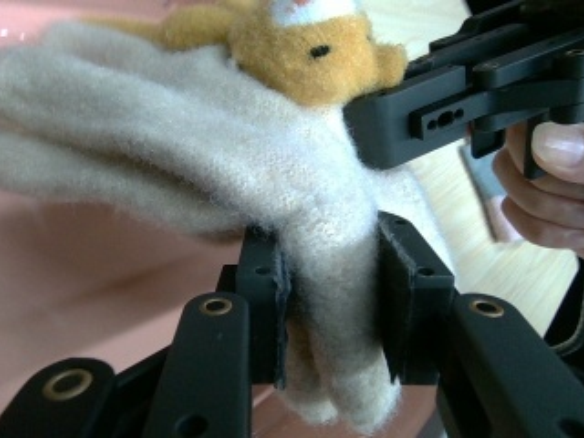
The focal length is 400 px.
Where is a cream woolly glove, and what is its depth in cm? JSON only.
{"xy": [241, 145], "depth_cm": 8.6}
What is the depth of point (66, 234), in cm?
16.8
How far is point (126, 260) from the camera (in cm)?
18.2
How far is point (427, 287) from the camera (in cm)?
7.3
